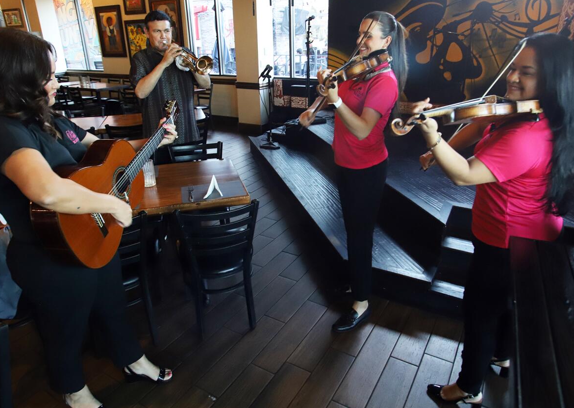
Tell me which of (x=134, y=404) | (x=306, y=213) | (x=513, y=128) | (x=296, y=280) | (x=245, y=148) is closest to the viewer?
(x=513, y=128)

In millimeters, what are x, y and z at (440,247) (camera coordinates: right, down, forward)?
(1019, 291, 2357)

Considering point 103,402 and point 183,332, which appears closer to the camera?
point 103,402

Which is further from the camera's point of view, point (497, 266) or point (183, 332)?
point (183, 332)

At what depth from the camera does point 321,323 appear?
214cm

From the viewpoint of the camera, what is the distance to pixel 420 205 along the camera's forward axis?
2.57 meters

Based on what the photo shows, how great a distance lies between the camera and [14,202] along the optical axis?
3.64ft

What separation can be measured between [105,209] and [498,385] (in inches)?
74.9

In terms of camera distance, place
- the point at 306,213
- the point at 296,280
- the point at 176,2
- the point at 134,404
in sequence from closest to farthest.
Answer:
the point at 134,404, the point at 296,280, the point at 306,213, the point at 176,2

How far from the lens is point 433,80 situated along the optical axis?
160 inches

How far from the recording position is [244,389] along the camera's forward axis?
5.66ft

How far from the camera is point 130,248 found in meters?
1.70

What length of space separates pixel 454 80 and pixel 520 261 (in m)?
3.40

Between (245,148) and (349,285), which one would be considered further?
(245,148)

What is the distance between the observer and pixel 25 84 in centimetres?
105

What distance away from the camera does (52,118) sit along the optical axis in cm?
124

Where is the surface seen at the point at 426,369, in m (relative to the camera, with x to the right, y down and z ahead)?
(0.71, 0.84, 1.81)

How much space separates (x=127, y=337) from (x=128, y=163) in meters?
0.78

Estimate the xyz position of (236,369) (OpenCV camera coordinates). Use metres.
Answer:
(-0.26, 0.85, 1.84)

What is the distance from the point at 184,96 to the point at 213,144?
448 mm

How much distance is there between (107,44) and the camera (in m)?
8.50

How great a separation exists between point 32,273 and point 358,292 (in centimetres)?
154

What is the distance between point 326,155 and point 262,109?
8.82ft
